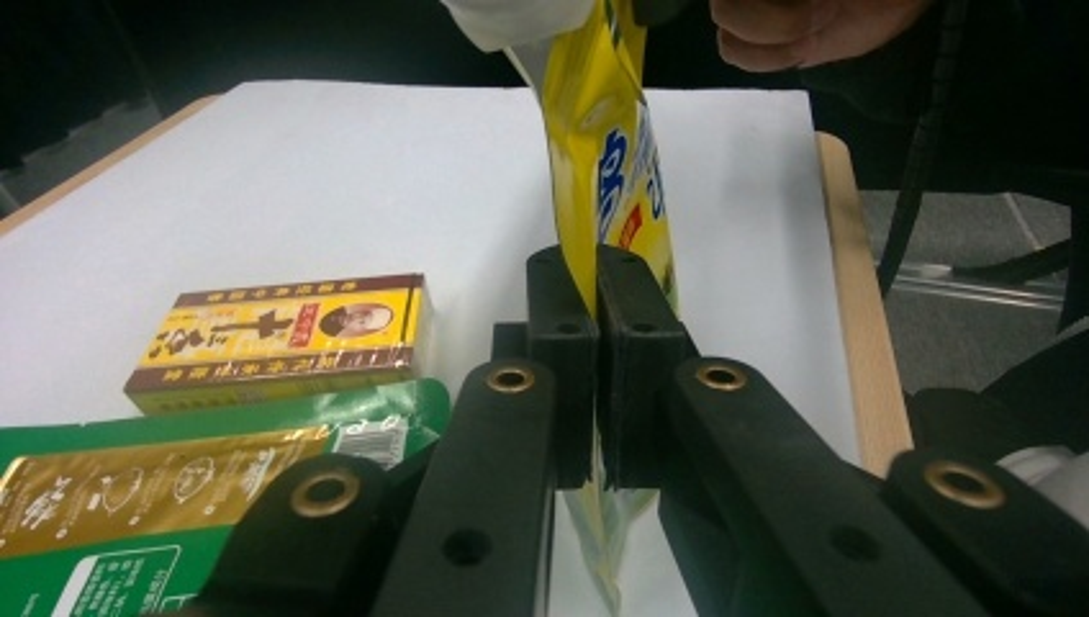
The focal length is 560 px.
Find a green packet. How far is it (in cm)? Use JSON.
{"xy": [127, 492], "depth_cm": 20.8}
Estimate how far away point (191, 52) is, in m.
1.194
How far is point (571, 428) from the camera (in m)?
0.088
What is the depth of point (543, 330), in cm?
8.8
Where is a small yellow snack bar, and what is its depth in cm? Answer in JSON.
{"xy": [278, 340], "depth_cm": 24.2}
